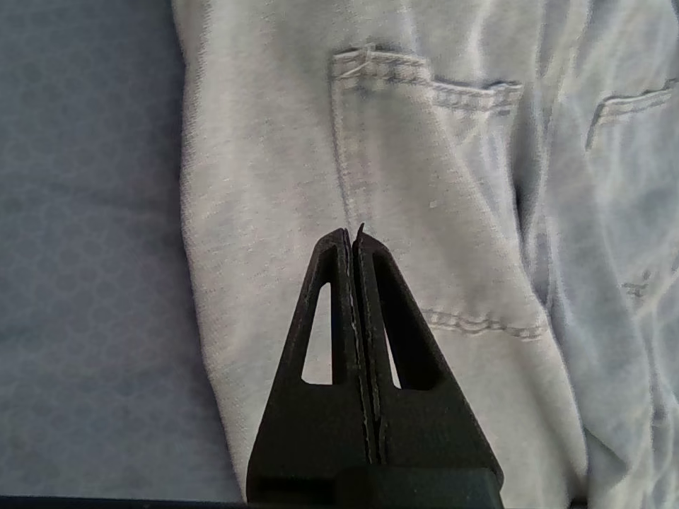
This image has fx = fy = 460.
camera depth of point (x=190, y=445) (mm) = 176
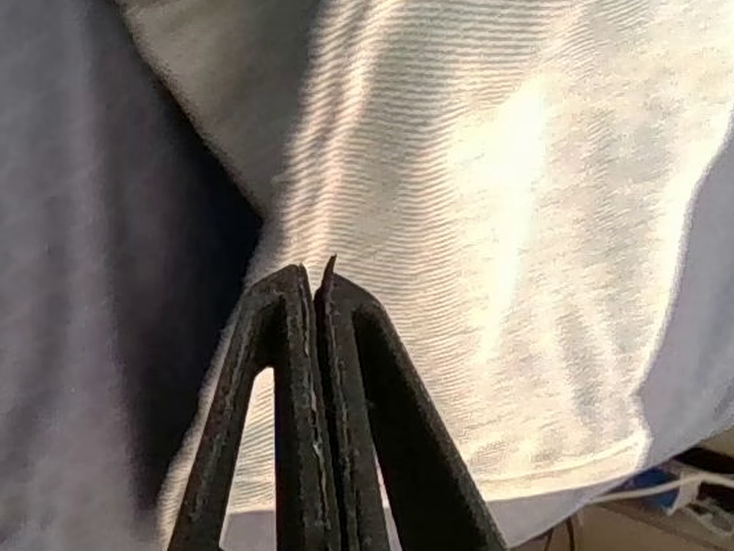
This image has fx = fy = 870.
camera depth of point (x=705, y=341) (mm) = 393
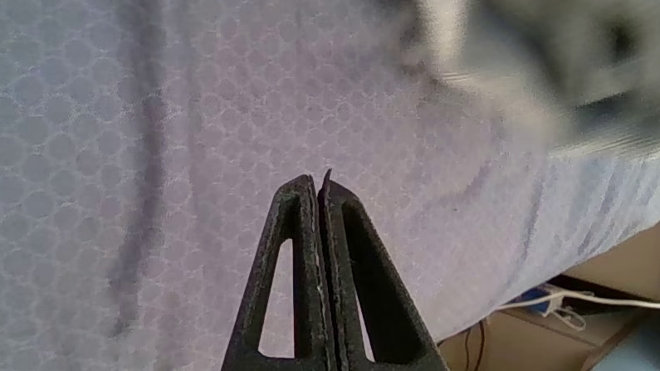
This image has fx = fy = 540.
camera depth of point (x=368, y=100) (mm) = 223
